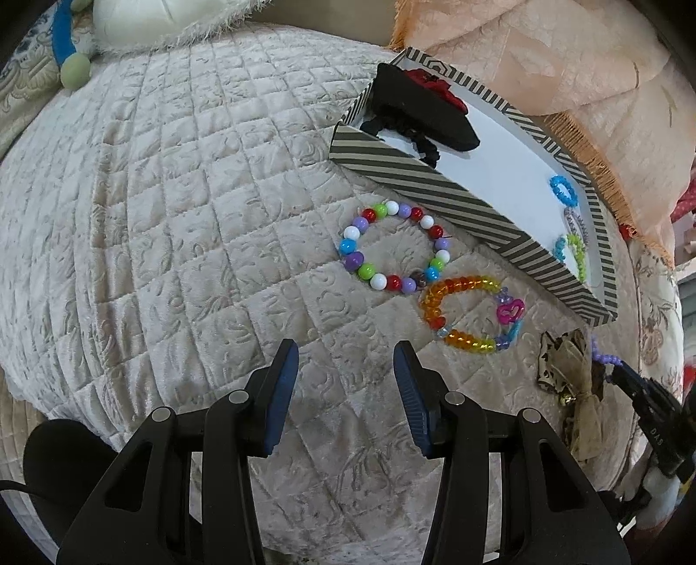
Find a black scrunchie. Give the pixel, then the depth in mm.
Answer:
(418, 135), 195 mm

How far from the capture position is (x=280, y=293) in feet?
0.458

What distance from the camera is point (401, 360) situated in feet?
0.348

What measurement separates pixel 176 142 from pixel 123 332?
5.70 inches

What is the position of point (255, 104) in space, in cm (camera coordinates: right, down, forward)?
(-7.8, -15.8, 18.6)

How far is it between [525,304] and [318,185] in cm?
18.5

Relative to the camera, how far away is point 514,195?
0.220 metres

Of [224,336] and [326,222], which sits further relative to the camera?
[326,222]

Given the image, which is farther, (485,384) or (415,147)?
(415,147)

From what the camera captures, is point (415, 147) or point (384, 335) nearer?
point (384, 335)

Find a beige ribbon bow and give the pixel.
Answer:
(570,383)

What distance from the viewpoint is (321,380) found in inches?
5.12

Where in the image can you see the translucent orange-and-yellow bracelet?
[472,313]

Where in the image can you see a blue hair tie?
(563, 190)

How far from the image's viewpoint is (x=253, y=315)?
132mm

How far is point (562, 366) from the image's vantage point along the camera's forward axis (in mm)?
152

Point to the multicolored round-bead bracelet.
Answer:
[394,246]

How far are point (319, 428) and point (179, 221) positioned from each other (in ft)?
0.473

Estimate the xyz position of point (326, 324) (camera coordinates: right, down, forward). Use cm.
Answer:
(-1.0, 2.1, 14.0)

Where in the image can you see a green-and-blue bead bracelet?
(574, 250)

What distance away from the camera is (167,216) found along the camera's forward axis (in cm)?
13.8

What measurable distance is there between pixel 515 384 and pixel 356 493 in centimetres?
13.2

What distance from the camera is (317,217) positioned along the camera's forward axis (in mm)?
161
